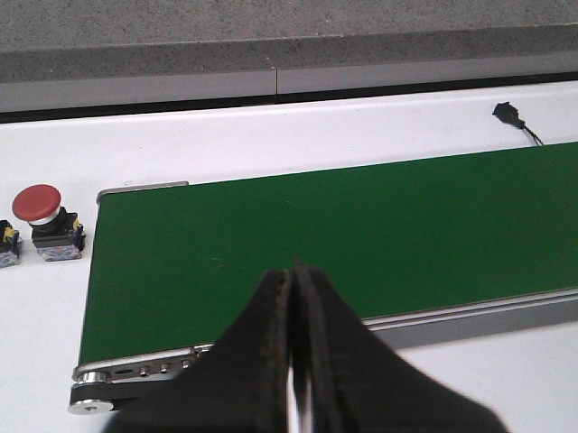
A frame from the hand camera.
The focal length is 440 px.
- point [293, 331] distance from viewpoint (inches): 4.2
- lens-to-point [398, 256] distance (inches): 14.1
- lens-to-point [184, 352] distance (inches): 12.0
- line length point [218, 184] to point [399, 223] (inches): 6.5
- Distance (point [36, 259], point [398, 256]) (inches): 13.3
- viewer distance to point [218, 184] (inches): 15.8
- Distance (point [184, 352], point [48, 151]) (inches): 13.2
